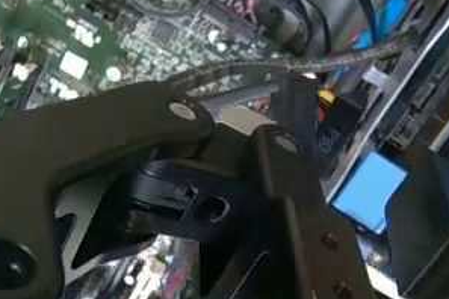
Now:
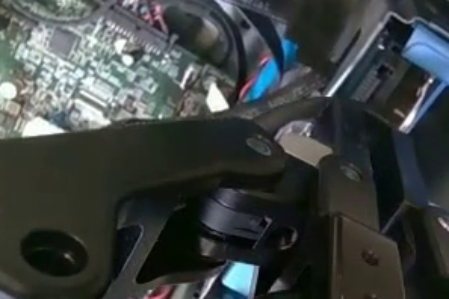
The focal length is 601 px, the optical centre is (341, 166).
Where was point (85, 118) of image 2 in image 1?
hidden
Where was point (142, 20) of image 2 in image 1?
[235, 13]
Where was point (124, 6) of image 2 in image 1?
[221, 1]
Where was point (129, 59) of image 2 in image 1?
[222, 47]
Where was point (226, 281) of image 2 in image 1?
[339, 201]
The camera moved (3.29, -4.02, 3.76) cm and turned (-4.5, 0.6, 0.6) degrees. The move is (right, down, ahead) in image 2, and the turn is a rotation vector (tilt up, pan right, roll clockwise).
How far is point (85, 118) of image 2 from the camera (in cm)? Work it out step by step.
Match in image 1: hidden, so can't triangulate
Depth by eye: about 31.2 cm
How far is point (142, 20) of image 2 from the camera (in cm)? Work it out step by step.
Match in image 1: (235, 13)
Lens distortion: small
Without the rotation = (235, 13) rotated by (4.5, -0.6, -0.6) degrees = (224, -38)
Disparity in x = 224 - 142 = 82 px
Pixels from centre = 224 - 341 = -117 px
Depth = (focal length * move right - pixels from centre * move ahead) / disparity = (601 * 3.29 - (-117) * 3.76) / 82 = (1977.29 - (-439.92)) / 82 = 2417.21 / 82 = 29.5 cm
